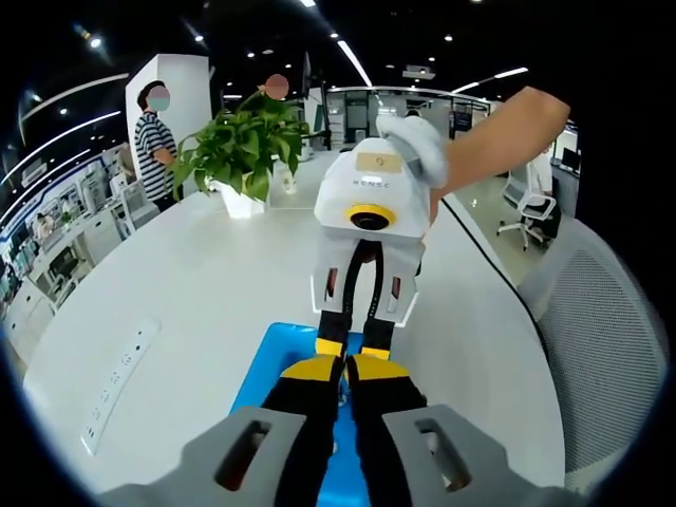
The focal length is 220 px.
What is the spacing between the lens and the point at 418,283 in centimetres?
32.9

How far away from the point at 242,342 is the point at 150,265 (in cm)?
39.8

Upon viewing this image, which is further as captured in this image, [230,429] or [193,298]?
[193,298]

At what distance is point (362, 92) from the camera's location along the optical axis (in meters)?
4.379

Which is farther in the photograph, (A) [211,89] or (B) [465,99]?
(B) [465,99]

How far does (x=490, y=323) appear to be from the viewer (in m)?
0.246

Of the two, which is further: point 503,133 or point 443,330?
point 443,330

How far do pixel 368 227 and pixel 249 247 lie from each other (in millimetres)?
378

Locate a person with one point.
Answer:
(156, 138)

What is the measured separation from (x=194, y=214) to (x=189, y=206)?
0.166 meters

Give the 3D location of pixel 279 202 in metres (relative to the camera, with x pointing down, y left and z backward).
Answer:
(-0.162, 0.193, -0.659)

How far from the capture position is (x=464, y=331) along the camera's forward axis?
24.5cm

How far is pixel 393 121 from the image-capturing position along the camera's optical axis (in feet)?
0.390

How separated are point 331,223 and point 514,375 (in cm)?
27.0

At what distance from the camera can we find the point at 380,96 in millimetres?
4377

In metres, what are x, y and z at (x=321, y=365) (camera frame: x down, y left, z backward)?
(0.052, 0.009, -0.094)

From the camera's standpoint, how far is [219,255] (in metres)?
0.431

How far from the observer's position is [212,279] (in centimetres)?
36.2
